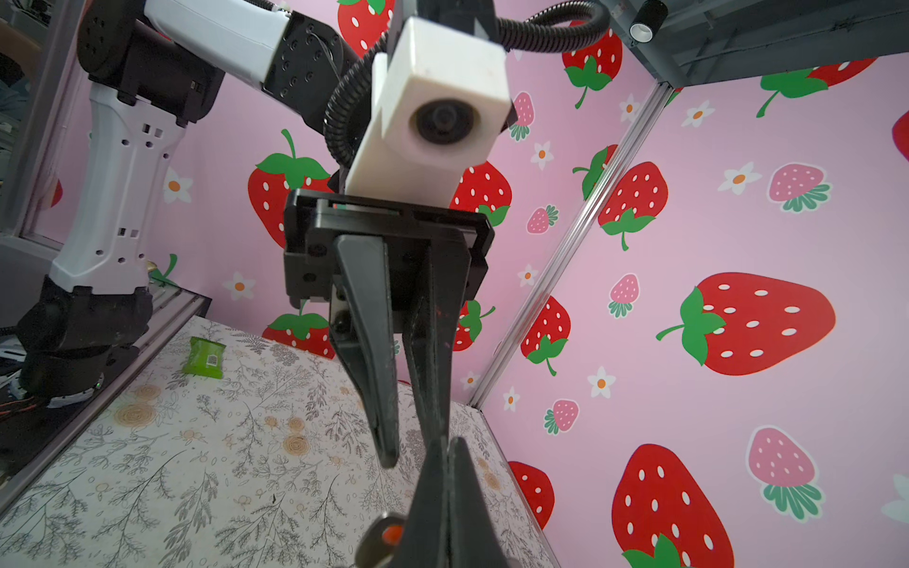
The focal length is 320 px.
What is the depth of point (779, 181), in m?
0.548
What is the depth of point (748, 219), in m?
0.564
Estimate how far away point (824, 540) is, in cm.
36.9
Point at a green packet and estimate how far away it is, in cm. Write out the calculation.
Pixel: (206, 351)
Endpoints: (201, 375), (208, 340)
Size in pixels = √((208 − 201)² + (375 − 340)²) = 36 px
True size ≈ 6.2 cm
Depth = focal length × true size ÷ size in pixels = 320 × 6.2 ÷ 36 = 55.1 cm
